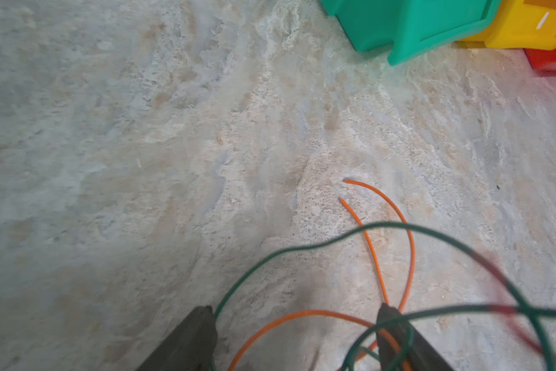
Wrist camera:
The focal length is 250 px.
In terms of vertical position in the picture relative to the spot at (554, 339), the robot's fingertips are further up.
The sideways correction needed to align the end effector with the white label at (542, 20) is 0.20m to the right.
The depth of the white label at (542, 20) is 0.21m.
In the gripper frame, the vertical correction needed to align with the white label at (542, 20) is 0.10m up.
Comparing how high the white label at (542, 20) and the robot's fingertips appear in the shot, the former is higher.
